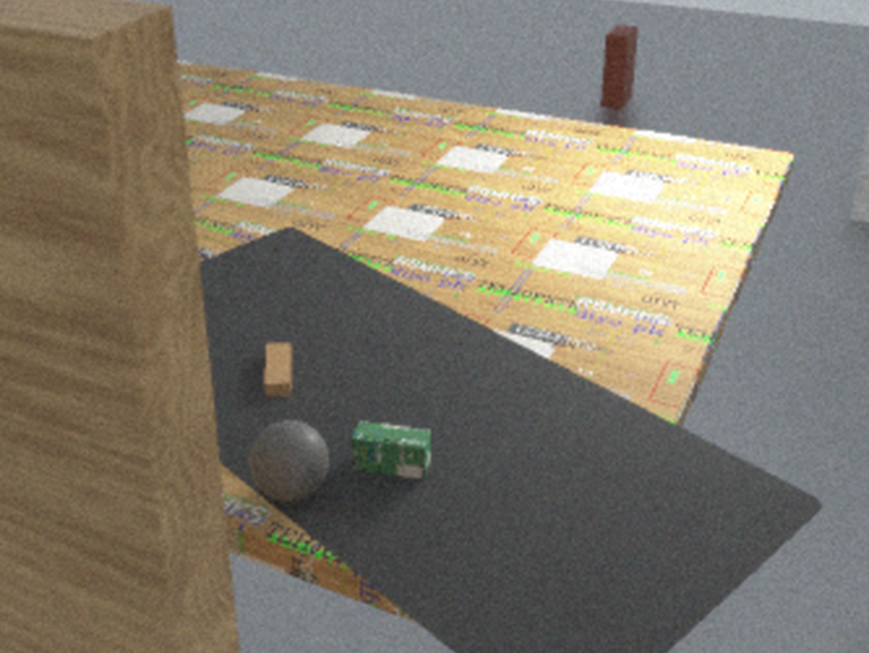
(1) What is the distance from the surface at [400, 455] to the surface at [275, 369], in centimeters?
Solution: 16.2
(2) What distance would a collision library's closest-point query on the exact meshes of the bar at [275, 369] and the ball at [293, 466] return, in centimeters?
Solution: 9.4
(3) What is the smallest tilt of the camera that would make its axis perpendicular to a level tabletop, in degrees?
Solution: 58
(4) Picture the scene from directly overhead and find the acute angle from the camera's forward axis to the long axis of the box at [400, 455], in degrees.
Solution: 80
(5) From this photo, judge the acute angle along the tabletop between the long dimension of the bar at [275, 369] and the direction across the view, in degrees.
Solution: 84
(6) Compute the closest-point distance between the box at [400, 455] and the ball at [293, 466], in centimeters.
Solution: 2.2
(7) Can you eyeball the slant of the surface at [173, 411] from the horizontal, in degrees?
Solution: 90
